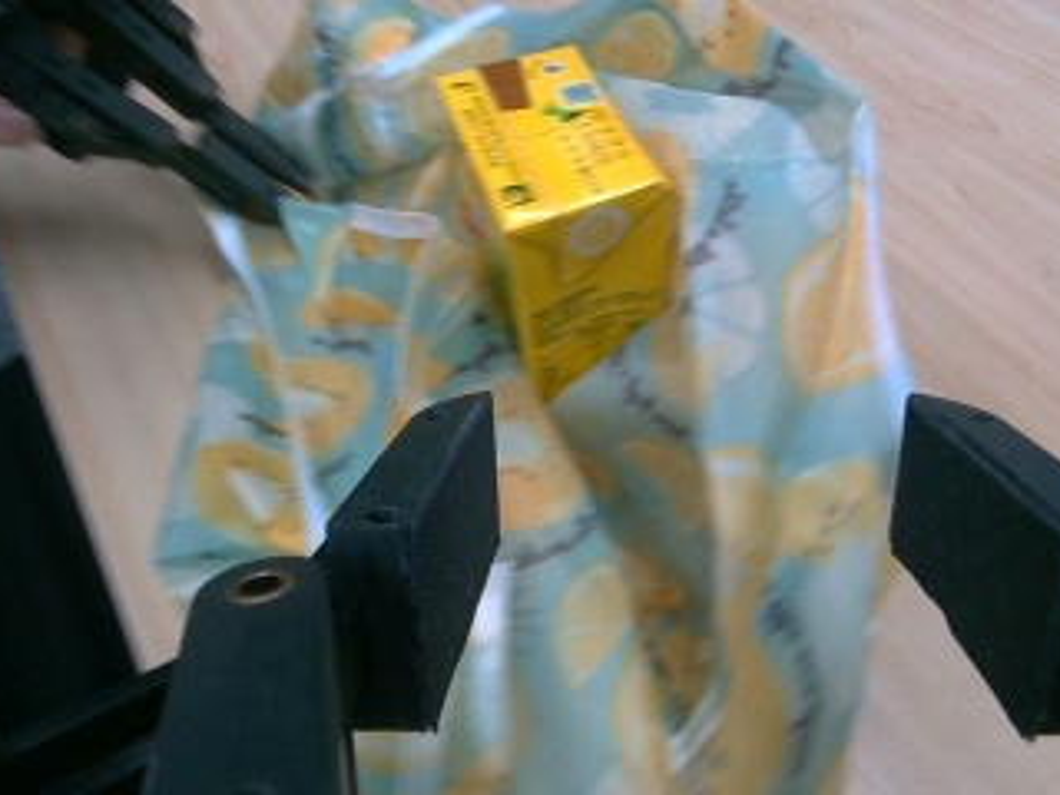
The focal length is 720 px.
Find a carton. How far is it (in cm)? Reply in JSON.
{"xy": [574, 200], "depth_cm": 16.1}
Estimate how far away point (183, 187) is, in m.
0.317
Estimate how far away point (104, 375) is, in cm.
26.0
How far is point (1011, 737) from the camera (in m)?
0.197
